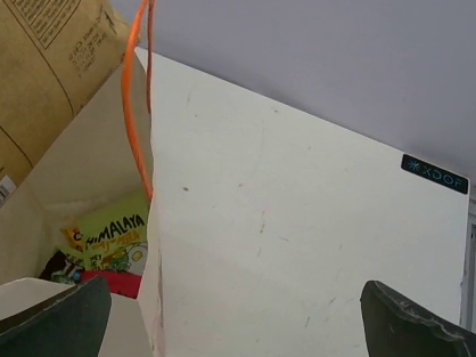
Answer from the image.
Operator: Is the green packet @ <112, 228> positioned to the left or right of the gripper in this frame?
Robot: Left
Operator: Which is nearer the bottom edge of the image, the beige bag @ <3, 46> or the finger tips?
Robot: The finger tips
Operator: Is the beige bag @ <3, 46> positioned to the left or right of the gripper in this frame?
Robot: Left
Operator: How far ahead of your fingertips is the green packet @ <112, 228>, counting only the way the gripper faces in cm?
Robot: 22.0 cm
